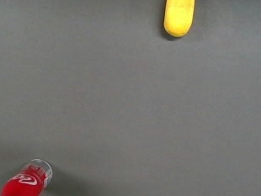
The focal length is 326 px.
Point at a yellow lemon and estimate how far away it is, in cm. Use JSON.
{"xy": [181, 7], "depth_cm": 50.5}
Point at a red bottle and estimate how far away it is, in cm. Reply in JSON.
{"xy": [18, 192], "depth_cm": 47.5}
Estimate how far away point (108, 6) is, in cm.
55.3
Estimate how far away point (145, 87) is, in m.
0.577
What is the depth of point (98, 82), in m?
0.575
